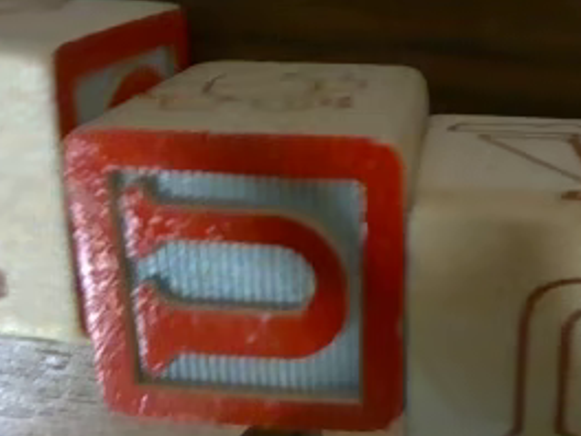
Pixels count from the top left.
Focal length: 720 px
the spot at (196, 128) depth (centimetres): 6.2
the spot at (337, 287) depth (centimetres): 6.3
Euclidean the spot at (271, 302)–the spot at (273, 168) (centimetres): 1.2
